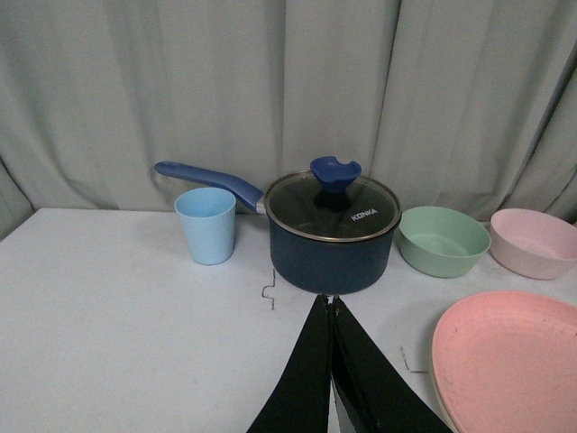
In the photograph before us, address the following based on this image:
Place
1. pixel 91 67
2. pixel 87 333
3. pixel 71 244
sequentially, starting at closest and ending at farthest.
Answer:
pixel 87 333 → pixel 91 67 → pixel 71 244

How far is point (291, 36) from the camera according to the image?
0.404 m

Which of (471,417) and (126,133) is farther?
(126,133)

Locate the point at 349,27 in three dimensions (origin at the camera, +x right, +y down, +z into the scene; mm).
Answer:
(69, -218, 402)

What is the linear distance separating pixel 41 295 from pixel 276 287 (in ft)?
0.946

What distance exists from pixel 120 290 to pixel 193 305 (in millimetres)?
100

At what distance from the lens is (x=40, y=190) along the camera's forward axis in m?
0.569

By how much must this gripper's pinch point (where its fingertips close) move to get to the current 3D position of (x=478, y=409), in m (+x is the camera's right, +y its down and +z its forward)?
(0.158, 0.144, 0.212)

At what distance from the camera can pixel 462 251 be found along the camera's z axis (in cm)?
51.2

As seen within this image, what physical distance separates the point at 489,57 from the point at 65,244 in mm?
619

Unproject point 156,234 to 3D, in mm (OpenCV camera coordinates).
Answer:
(-200, 19, 545)

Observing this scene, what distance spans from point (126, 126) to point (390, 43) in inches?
13.90

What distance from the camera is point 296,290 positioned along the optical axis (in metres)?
0.453

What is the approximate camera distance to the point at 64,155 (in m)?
0.524

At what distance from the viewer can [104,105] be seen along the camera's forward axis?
0.462 metres

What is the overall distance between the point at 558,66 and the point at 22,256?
28.83 inches

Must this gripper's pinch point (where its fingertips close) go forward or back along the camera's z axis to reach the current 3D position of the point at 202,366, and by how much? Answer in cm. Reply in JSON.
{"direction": "forward", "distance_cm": 25.8}

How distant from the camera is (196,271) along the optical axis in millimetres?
478

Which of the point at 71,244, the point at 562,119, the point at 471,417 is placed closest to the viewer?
the point at 471,417

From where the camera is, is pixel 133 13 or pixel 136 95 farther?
pixel 136 95

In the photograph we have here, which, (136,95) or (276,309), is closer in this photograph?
(276,309)

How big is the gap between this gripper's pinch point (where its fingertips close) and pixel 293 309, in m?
0.335

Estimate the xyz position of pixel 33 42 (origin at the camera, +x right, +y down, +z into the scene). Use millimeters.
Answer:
(-307, -216, 431)

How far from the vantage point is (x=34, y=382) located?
343mm

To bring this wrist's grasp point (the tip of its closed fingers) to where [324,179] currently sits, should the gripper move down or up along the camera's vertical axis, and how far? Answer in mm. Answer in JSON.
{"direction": "up", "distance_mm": 70}

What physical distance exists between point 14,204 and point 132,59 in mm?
314

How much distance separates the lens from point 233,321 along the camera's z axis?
16.15 inches
